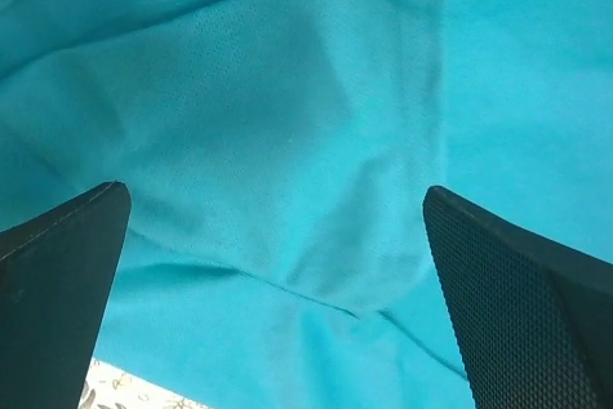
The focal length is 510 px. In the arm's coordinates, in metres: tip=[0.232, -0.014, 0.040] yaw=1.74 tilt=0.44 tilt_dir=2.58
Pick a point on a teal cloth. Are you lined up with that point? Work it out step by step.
Teal cloth: pixel (232, 27)
Spot straight below the gripper: (245, 142)
Offset right in the picture: about -0.002 m
Offset up in the picture: about 0.041 m
Picture right, in the arm's axes = (cos(yaw), sin(yaw)) = (cos(1.74), sin(1.74)) = (-0.168, 0.986)
Picture up, in the arm's axes = (-sin(yaw), cos(yaw)) = (-0.986, -0.168)
Move = offset right * picture right + offset up * picture up = -0.002 * (-0.168, 0.986) + 0.041 * (-0.986, -0.168) = (-0.040, -0.009) m
Goal = tip + move = (0.232, -0.014) + (-0.040, -0.009) = (0.192, -0.023) m
Length of the move = sqrt((-0.040)^2 + (-0.009)^2) = 0.041 m
Lined up (within 0.02 m)? 0.041 >= 0.02, so no
